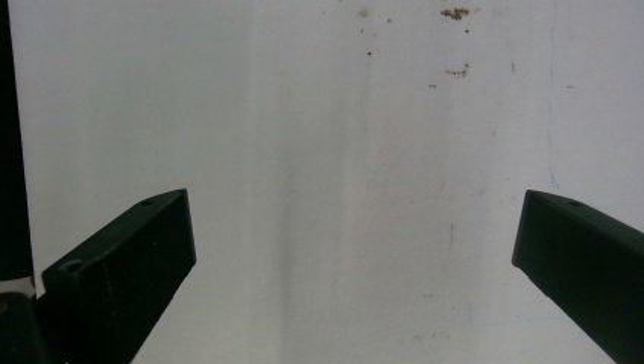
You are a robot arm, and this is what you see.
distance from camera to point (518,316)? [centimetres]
about 20.9 centimetres
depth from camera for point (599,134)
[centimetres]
about 20.4 centimetres
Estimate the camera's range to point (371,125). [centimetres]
about 19.0 centimetres
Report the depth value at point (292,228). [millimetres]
about 191 millimetres
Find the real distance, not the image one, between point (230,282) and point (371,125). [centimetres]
about 12.2 centimetres
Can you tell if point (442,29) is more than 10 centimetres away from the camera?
yes
